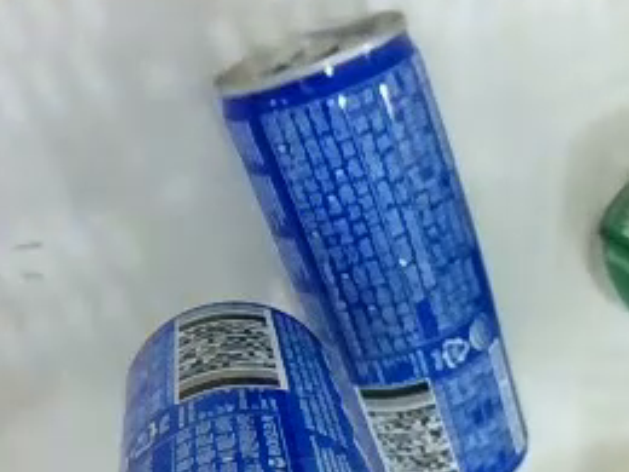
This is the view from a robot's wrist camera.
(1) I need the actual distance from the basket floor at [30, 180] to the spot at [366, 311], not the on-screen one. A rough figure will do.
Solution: 4 inches.
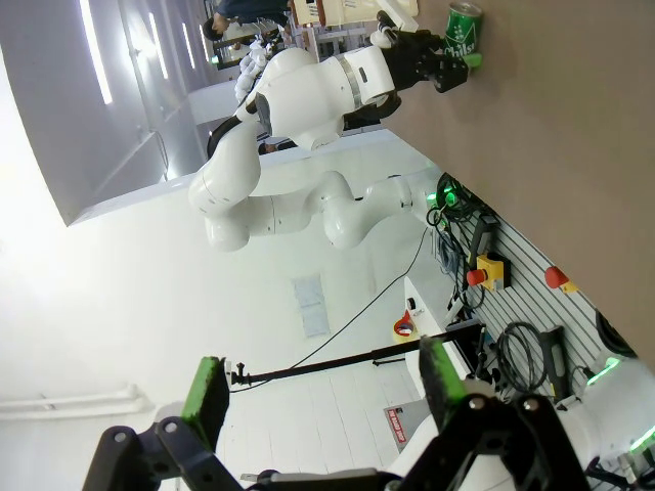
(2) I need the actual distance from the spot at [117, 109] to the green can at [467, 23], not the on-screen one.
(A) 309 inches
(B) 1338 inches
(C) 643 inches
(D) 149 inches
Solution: (D) 149 inches
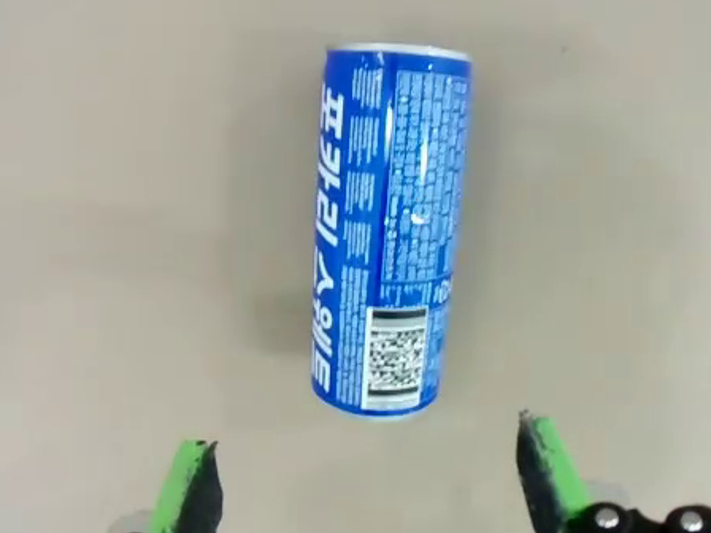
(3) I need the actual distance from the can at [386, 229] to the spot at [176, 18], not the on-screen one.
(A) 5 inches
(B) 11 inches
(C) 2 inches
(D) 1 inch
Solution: (A) 5 inches
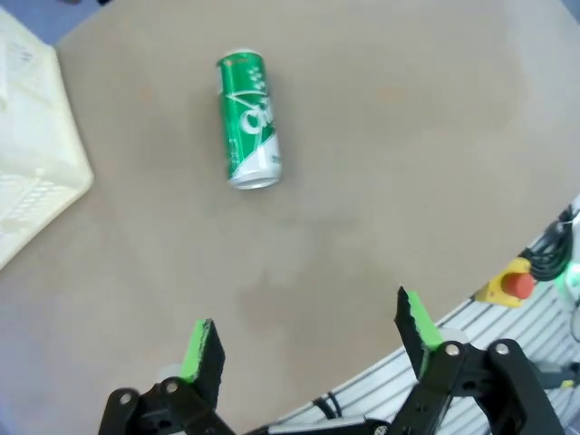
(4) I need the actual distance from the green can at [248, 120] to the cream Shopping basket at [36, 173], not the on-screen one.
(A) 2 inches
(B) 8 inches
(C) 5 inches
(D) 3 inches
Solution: (B) 8 inches
